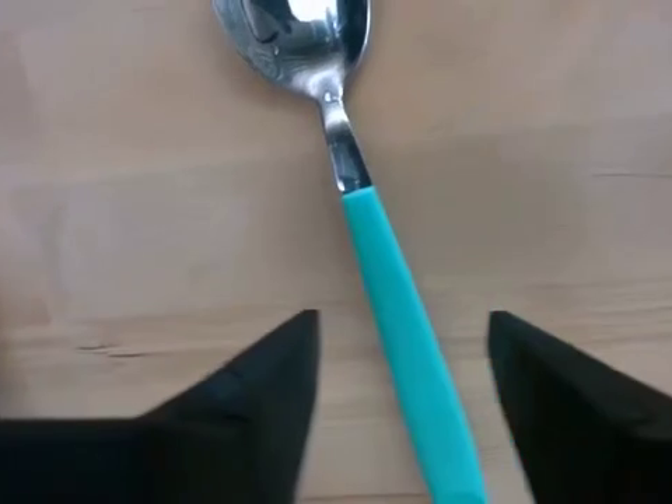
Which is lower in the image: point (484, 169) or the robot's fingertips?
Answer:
The robot's fingertips.
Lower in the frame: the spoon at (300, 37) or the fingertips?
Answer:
The fingertips.
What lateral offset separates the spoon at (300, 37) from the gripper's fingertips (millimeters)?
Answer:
Left 28 mm.
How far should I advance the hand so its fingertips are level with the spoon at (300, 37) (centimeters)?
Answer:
About 3.1 cm.
